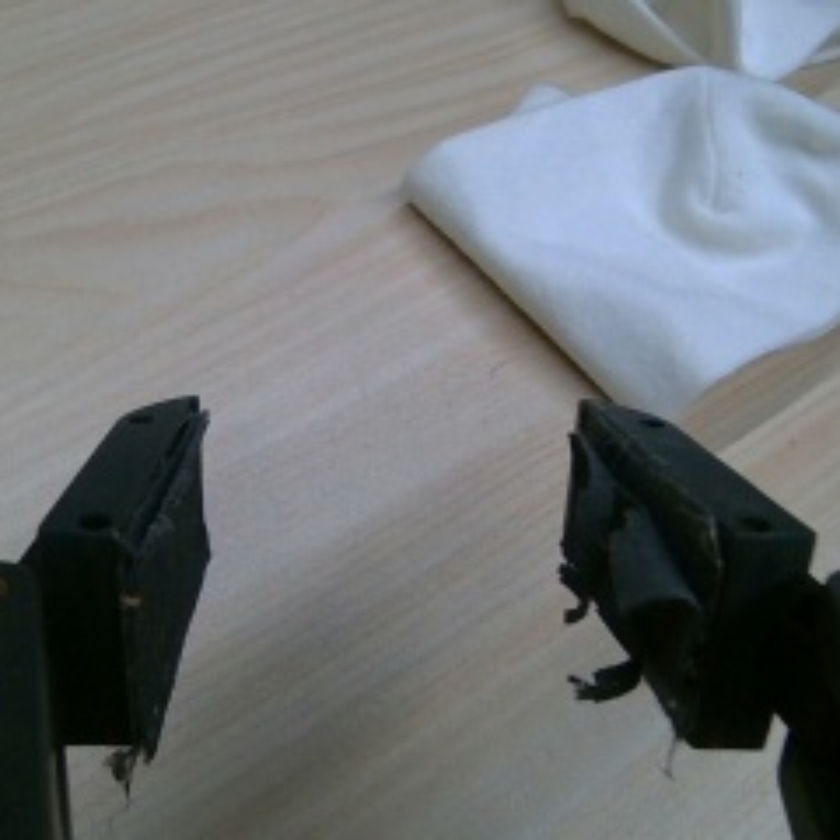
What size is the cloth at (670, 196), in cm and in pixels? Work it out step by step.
Physical size ≈ 7.9 cm
Edge pixels: (565, 95), (812, 333)
Size in pixels = √((812 - 565)² + (333 - 95)²) = 343 px
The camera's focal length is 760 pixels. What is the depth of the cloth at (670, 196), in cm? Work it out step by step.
Distance = focal length × physical size / size in pixels = 760 × 7.9 / 343 = 17.5 cm
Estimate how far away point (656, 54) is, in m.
0.22
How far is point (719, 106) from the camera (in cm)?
17.6
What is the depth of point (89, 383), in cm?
15.1
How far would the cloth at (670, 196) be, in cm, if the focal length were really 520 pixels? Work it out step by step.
Distance = focal length × physical size / size in pixels = 520 × 7.9 / 343 = 12.0 cm
